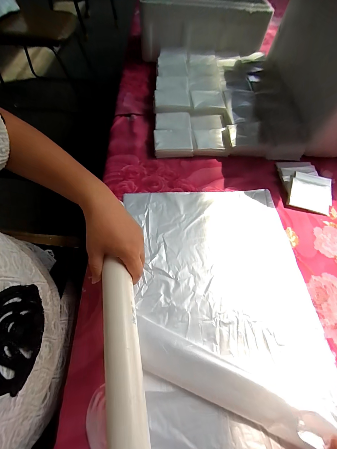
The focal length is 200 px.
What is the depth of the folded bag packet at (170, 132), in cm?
47.1
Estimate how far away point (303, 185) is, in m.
0.419
